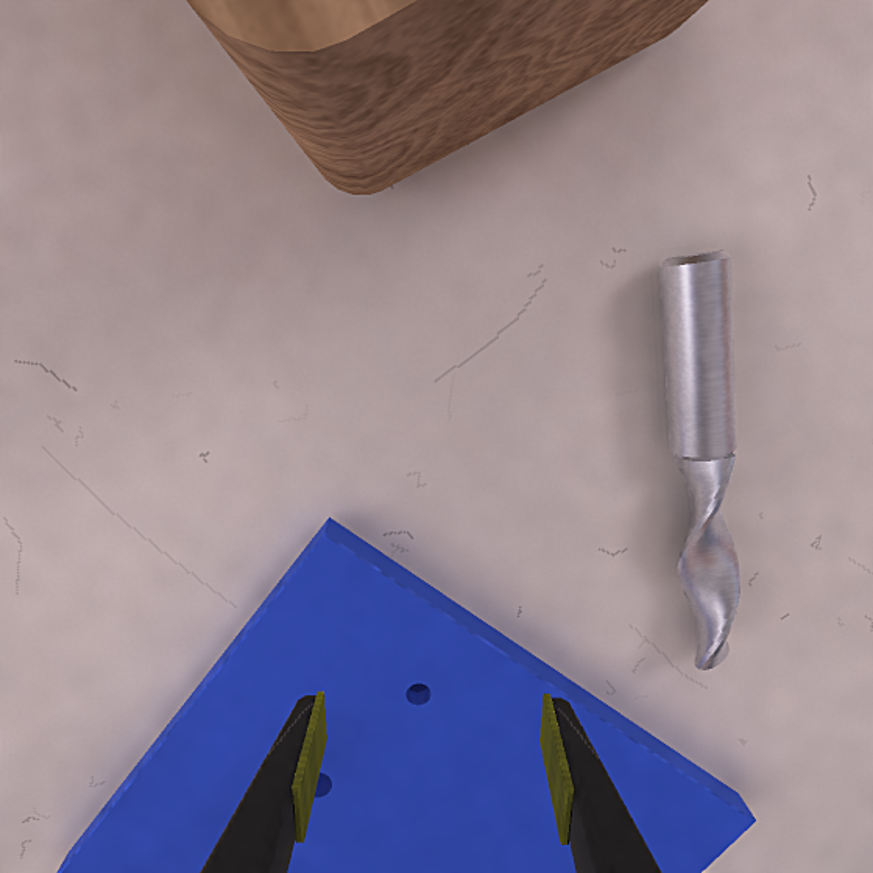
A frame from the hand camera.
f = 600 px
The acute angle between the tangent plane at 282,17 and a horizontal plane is 0°.
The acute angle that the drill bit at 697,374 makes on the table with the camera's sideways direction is 81°.
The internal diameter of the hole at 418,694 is 0.6 centimetres.
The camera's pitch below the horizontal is 75°.
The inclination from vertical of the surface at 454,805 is 90°.
